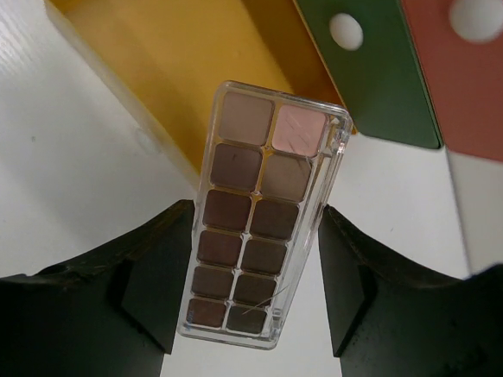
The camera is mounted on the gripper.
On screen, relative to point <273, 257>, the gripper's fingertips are higher.
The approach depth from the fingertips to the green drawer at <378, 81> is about 10.0 centimeters.
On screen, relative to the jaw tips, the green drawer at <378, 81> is higher.
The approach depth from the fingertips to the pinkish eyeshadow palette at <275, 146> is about 1.3 centimeters.
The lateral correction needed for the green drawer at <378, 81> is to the right.
